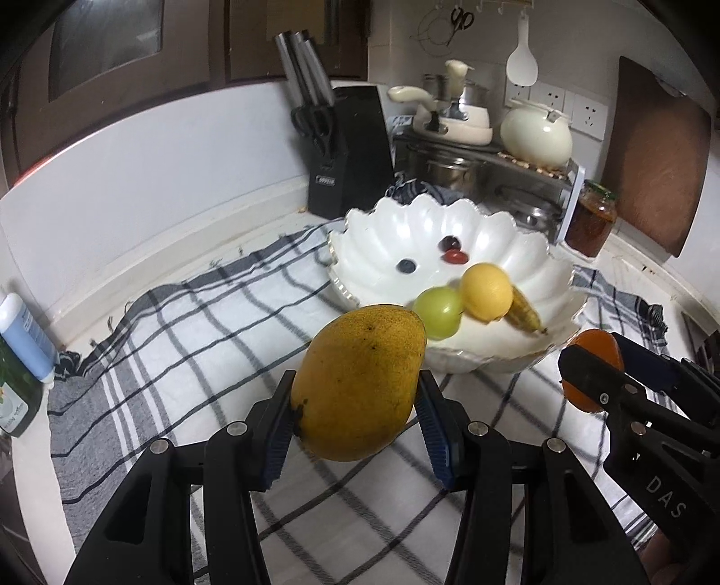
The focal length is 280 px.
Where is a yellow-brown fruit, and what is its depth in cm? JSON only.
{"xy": [356, 378], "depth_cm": 9.3}
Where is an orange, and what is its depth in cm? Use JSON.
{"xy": [591, 344], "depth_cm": 10.2}
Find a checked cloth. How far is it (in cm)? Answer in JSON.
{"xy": [201, 348], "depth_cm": 25.6}
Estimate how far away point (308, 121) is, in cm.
34.6
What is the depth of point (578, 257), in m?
0.414
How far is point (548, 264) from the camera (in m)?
0.288
